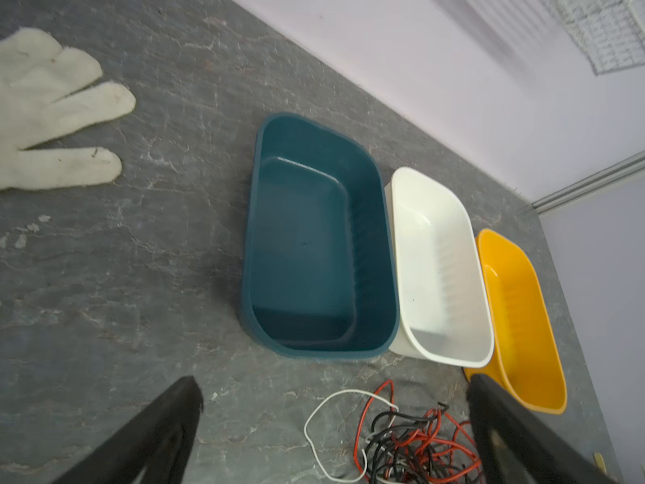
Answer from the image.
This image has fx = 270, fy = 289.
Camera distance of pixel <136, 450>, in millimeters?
67
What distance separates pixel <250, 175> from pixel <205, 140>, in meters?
0.061
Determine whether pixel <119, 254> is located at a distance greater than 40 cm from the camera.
no
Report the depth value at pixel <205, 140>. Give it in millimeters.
317
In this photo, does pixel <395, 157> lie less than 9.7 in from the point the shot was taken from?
no
